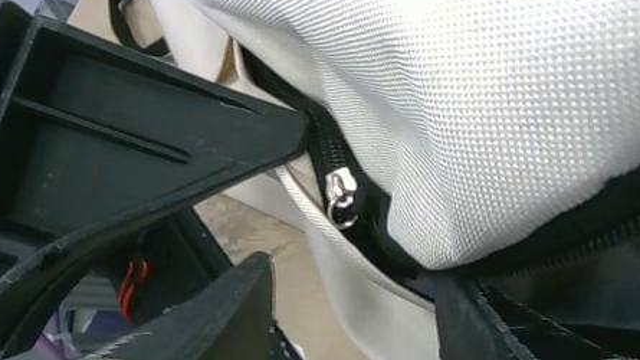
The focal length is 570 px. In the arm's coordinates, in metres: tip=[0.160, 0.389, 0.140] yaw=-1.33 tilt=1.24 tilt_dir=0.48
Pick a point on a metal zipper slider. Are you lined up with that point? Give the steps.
Metal zipper slider: at (340, 180)
Spot straight below the gripper: (363, 267)
Error right in the picture ≈ -0.003 m
Error up in the picture ≈ 0.024 m
Picture right, in the arm's axes = (cos(yaw), sin(yaw)) = (cos(-1.33), sin(-1.33)) = (0.238, -0.971)
Picture up, in the arm's axes = (-sin(yaw), cos(yaw)) = (0.971, 0.238)
Move = error right · picture right + error up · picture up = -0.003 · (0.238, -0.971) + 0.024 · (0.971, 0.238) = (0.023, 0.009) m
New position = tip + move = (0.160, 0.389) + (0.023, 0.009) = (0.183, 0.398) m
Distance to move = √(0.023² + 0.009²) = 0.025 m
Lined up (within 0.02 m)? 0.025 ≥ 0.02, so no
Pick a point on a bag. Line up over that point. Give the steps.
Bag: at (535, 43)
Spot straight below the gripper: (363, 267)
Error right in the picture ≈ 0.063 m
Error up in the picture ≈ 0.023 m
Picture right, in the arm's axes = (cos(yaw), sin(yaw)) = (cos(-1.33), sin(-1.33)) = (0.238, -0.971)
Picture up, in the arm's axes = (-sin(yaw), cos(yaw)) = (0.971, 0.238)
Move = error right · picture right + error up · picture up = 0.063 · (0.238, -0.971) + 0.023 · (0.971, 0.238) = (0.037, -0.056) m
New position = tip + move = (0.160, 0.389) + (0.037, -0.056) = (0.197, 0.333) m
Distance to move = √(0.037² + (-0.056)²) = 0.067 m
Lined up already (within 0.02 m)? 0.067 ≥ 0.02, so no
